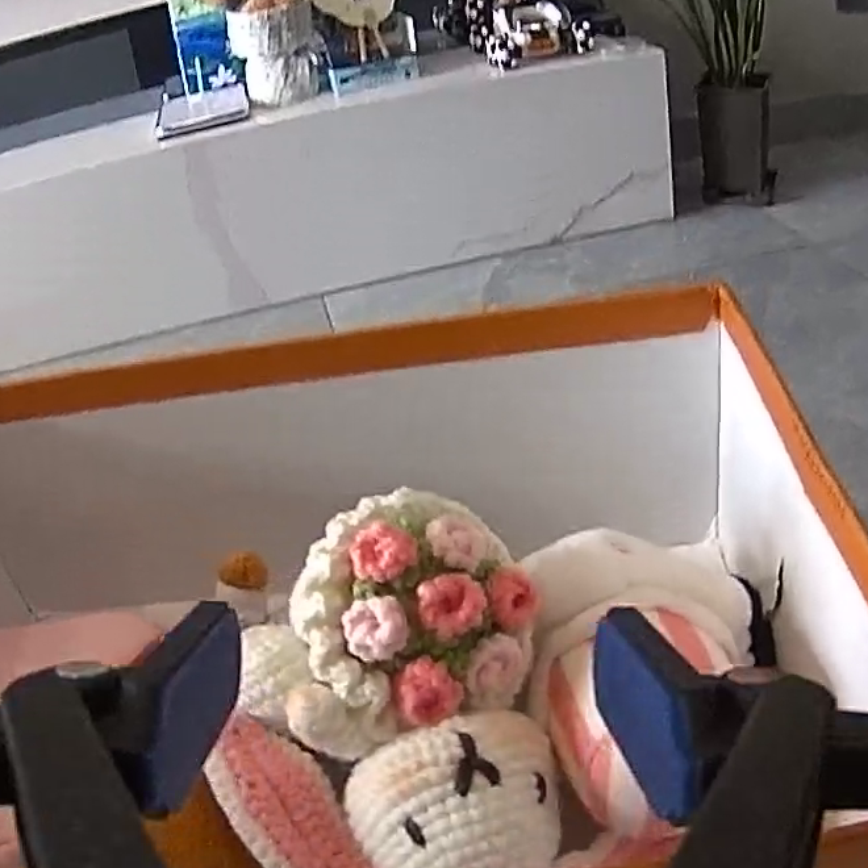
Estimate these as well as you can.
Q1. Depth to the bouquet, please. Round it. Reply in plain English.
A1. The distance between the lens and the bouquet is 9 in.

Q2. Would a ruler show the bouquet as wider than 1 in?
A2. yep

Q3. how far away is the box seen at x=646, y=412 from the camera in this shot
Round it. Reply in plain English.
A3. The box seen at x=646, y=412 sits 13 in from the camera.

